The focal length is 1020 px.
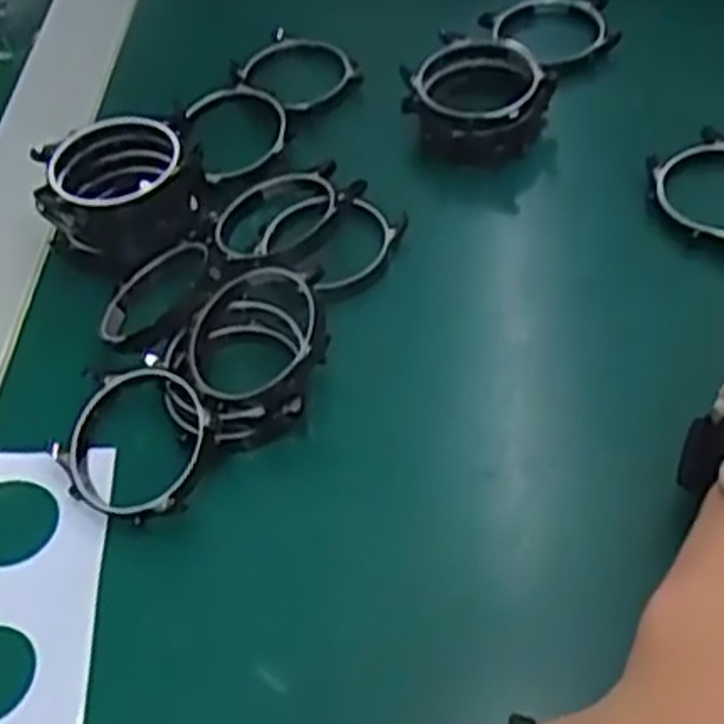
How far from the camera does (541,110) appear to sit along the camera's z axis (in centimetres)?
38.5

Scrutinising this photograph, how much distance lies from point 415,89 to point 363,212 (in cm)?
5.3

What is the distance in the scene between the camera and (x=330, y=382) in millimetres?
325

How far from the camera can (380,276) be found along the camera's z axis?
35.5cm

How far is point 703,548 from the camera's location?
0.237 metres

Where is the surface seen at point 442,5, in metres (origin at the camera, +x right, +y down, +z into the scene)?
(0.051, -0.225, 0.648)

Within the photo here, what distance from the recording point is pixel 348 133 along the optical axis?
0.407 m

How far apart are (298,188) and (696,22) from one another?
0.474 meters

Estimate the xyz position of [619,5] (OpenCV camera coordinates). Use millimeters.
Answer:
(164, -228, 653)

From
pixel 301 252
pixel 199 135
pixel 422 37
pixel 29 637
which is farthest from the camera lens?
pixel 422 37

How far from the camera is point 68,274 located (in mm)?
360

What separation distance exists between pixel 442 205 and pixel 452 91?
0.055 metres

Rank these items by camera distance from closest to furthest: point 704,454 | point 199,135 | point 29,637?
point 704,454
point 29,637
point 199,135

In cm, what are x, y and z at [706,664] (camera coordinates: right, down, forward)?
(7.3, 6.4, 21.4)

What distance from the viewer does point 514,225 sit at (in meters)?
0.388

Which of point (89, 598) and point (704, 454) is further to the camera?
point (89, 598)

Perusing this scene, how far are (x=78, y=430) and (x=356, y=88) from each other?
0.184 meters

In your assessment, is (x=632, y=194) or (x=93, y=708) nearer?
(x=93, y=708)

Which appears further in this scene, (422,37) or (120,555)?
(422,37)

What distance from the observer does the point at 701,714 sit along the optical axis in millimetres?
203

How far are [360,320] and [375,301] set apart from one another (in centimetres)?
1.1

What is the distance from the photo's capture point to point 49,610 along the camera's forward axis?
0.286 meters
